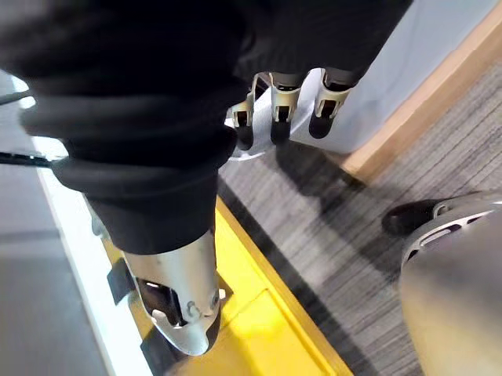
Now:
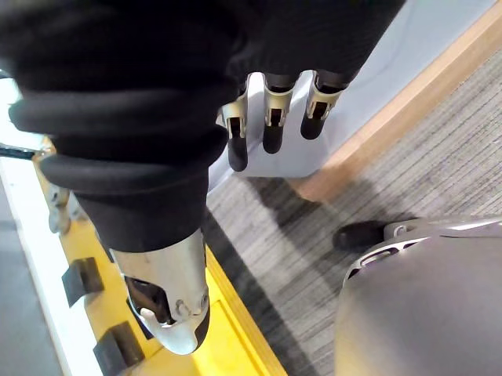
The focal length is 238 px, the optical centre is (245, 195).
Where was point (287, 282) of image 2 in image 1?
[332, 272]
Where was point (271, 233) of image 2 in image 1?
[311, 222]
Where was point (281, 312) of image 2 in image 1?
[327, 304]
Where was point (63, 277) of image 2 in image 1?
[108, 276]
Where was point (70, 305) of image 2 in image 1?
[116, 303]
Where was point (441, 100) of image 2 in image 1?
[491, 64]
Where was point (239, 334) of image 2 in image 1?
[292, 322]
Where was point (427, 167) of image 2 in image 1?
[484, 135]
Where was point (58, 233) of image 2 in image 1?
[100, 235]
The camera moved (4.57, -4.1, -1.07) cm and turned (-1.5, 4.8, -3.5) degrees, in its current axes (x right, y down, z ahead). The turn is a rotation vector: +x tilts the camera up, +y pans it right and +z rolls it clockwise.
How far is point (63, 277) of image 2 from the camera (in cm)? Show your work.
Same point in image 1: (108, 276)
Lens distortion: small
Without the rotation = (108, 276) rotated by (1.5, -4.8, 3.5) degrees = (77, 264)
Shift in x = 77 - 63 = 14 px
Pixels from centre = 77 - 245 = -168 px
Depth = (focal length · move right - pixels from centre · move ahead) / shift = (238 · 4.57 - (-168) · (-1.07)) / 14 = (1087.66 - 179.76) / 14 = 907.9 / 14 = 64.8 cm
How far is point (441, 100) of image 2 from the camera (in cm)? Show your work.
Same point in image 1: (491, 64)
Lens distortion: too large to triangulate
Depth ≈ 47.8 cm
